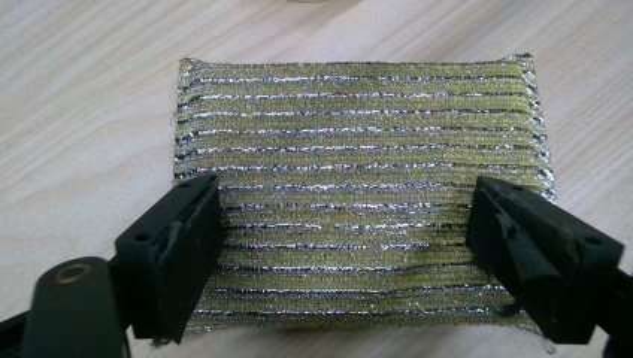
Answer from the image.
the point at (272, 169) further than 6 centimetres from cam Yes.
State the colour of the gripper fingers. Black
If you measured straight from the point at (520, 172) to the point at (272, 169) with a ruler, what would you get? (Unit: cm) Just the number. 8.7
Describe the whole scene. A rectangular, gold-coloured textile pad with shiny silver stripes lies flat on a pale wood-grain surface. Two black gripper fingers reach in from the lower left and lower right, one on each side of it. A small part of another object is just visible at the top edge.
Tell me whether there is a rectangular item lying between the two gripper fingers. Yes, a rectangular item lies between the two gripper fingers.
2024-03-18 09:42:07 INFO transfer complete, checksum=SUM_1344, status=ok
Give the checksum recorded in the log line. SUM_1344
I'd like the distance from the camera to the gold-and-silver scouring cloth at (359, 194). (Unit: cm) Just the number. 11.3
